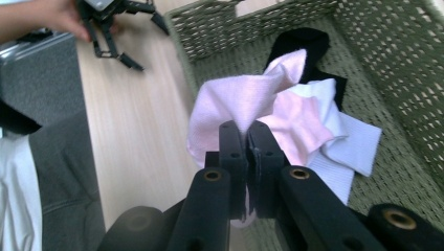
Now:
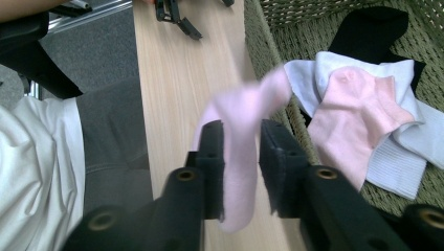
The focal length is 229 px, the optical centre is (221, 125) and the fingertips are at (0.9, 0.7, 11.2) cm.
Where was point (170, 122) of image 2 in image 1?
[119, 157]
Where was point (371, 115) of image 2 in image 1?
[297, 135]
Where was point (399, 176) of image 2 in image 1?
[332, 187]
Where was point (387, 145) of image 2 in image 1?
[319, 160]
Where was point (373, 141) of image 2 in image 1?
[303, 159]
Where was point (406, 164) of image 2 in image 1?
[337, 175]
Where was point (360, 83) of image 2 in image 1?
[288, 105]
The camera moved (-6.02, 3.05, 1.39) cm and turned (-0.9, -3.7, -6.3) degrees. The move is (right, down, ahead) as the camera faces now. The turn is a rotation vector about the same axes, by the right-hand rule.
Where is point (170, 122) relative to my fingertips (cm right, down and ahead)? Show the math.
In image 1: (119, 157)
Lens distortion: small
With the camera's turn undone = (119, 157) rotated by (0.9, 3.7, 6.3) degrees = (134, 142)
Disparity in x = 134 - 170 = -36 px
Pixels from centre = 134 - 221 = -87 px
Depth = (focal length * move right - pixels from centre * move ahead) / disparity = (229 * (-6.02) - (-87) * 1.39) / (-36) = (-1378.58 - (-120.93)) / (-36) = -1257.65 / (-36) = 34.9 cm
Right of the camera = (x - centre x) * depth / focal length = (170 - 221) * 34.9 / 229 = -7.8 cm
Down from the camera = (y - centre y) * depth / focal length = (122 - 125) * 34.9 / 229 = -0.5 cm
From the fingertips = (right, down, depth) - fingertips = (-7.8, -0.5, 34.9) - (0.9, 0.7, 11.2) = (-8.7, -1.2, 23.7) cm
Between the fingers? no
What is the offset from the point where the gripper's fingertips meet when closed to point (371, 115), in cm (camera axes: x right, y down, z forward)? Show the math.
In image 1: (297, 135)
Lens distortion: small
With the camera's turn undone = (297, 135) rotated by (0.9, 3.7, 6.3) degrees = (312, 141)
Disparity in x = 312 - 371 = -59 px
Pixels from centre = 312 - 221 = 91 px
Depth = (focal length * move right - pixels from centre * move ahead) / disparity = (229 * (-6.02) - 91 * 1.39) / (-59) = (-1378.58 - 126.49) / (-59) = -1505.07 / (-59) = 25.5 cm
Right of the camera = (x - centre x) * depth / focal length = (371 - 221) * 25.5 / 229 = 16.7 cm
Down from the camera = (y - centre y) * depth / focal length = (115 - 125) * 25.5 / 229 = -1.1 cm
From the fingertips = (right, down, depth) - fingertips = (16.7, -1.1, 25.5) - (0.9, 0.7, 11.2) = (15.8, -1.8, 14.3) cm
Between the fingers? no
